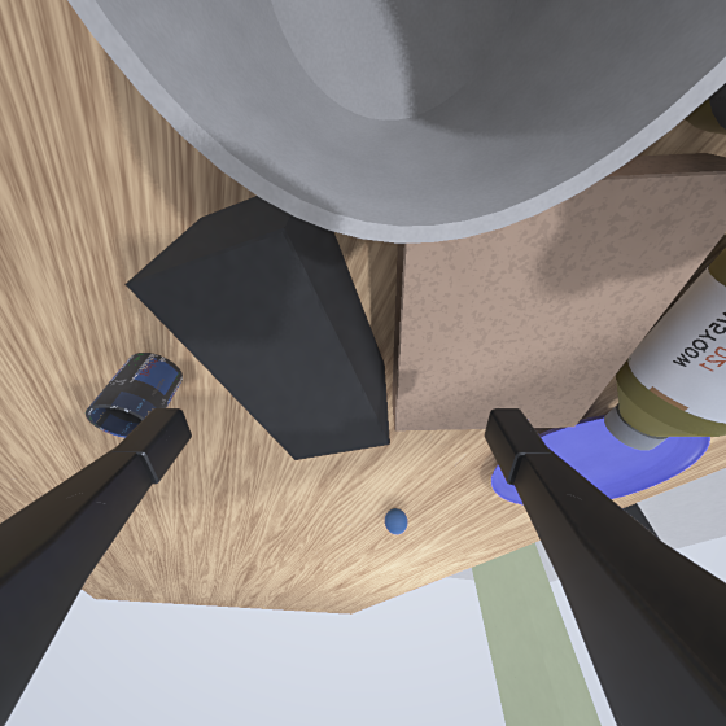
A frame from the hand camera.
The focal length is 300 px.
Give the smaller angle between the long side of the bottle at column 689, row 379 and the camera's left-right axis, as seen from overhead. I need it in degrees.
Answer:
Approximately 87 deg.
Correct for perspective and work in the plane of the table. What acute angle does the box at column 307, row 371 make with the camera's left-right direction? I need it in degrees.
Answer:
Approximately 72 deg.
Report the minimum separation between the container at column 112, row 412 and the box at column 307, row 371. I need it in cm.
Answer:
Approximately 7.7 cm.
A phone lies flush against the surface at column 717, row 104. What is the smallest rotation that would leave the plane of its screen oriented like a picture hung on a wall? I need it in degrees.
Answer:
Approximately 0 deg.
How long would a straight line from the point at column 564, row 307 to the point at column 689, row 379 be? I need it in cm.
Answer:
Approximately 7.5 cm.
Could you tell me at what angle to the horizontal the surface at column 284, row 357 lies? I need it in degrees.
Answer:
Approximately 0 deg.
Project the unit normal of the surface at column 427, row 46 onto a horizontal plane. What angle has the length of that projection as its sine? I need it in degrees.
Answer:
Approximately 0 deg.
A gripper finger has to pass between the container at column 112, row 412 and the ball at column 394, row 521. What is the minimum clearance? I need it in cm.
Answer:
Approximately 26.9 cm.
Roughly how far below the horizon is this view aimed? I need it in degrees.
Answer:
Approximately 46 deg.
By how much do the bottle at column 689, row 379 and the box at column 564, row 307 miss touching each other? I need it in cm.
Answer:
Approximately 1.3 cm.
